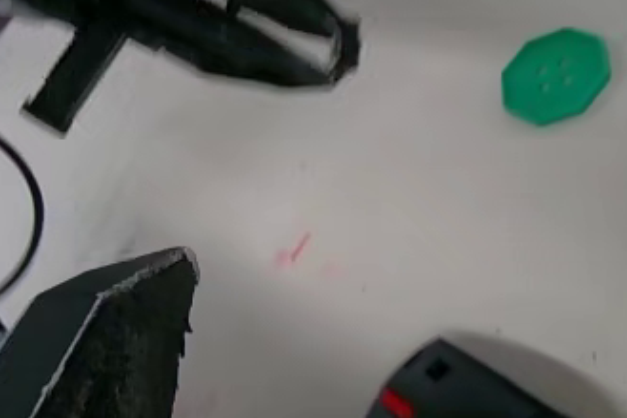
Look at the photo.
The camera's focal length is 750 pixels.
Input: Does the green disc at pixel (559, 73) stretch wider than 9 centimeters?
a. Yes
b. No
Output: b. No
Input: If I'm looking through this camera, how far away is the green disc at pixel (559, 73)?
a. 29.9 centimeters
b. 60.8 centimeters
Output: a. 29.9 centimeters
